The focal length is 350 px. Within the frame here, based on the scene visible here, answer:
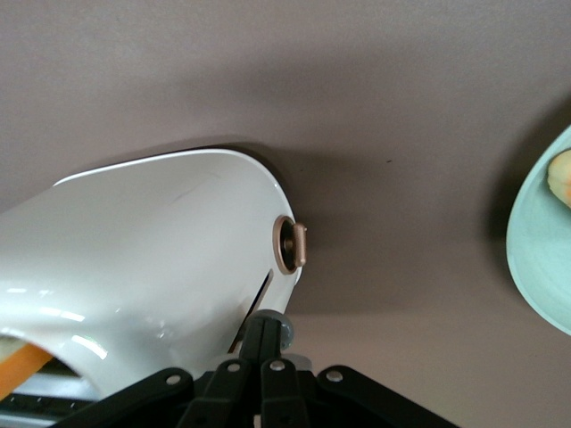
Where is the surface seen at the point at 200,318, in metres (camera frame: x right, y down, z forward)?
(-0.038, 0.045, 0.147)

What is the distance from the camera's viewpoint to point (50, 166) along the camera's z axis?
0.310m

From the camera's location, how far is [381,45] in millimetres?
197

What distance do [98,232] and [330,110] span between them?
0.152m

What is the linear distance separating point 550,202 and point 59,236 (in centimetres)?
27.3

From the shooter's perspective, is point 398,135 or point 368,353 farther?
point 368,353

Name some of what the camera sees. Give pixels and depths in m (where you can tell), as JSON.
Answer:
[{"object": "plate", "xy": [535, 259], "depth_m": 0.223}, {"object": "small grey toaster button", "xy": [285, 329]}, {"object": "round copper-ringed knob", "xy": [293, 245], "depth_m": 0.230}]

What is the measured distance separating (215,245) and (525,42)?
7.57 inches

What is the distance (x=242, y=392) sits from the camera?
0.326 ft

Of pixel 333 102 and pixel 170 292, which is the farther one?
pixel 333 102

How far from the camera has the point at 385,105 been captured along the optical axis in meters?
0.212

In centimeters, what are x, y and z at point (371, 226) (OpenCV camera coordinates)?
(6.1, 0.8, 25.6)

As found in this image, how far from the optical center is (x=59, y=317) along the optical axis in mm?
131

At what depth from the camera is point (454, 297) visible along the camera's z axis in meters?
0.268

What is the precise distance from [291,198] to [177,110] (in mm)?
106

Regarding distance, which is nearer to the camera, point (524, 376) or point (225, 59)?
point (225, 59)

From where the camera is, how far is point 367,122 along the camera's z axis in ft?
0.723

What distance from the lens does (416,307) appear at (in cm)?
28.3
